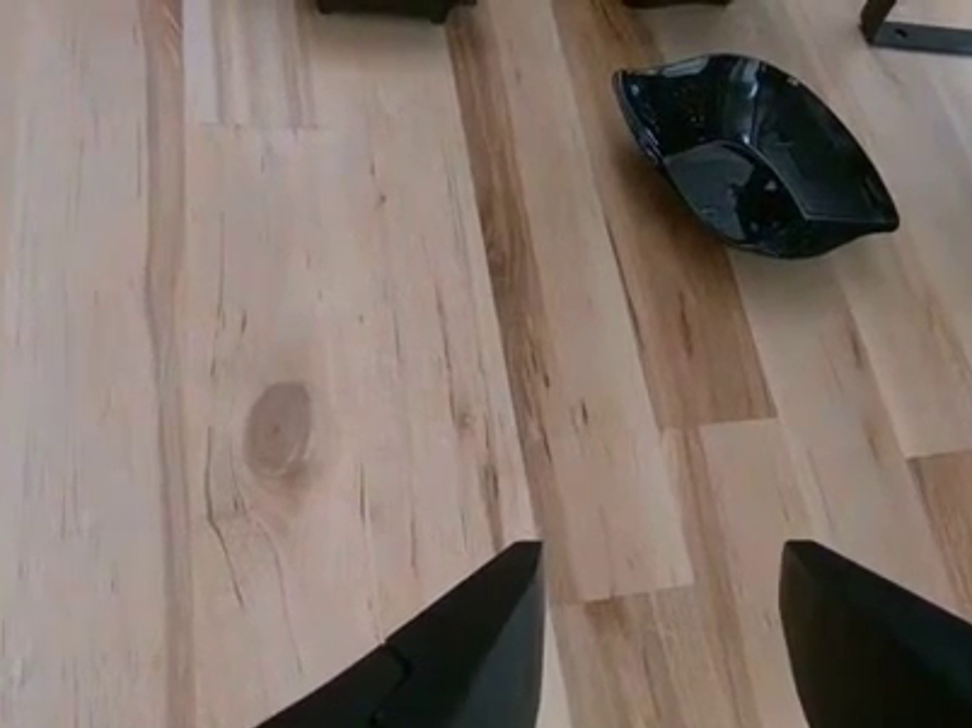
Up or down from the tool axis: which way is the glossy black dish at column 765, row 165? up
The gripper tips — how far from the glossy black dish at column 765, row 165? 21.7 cm
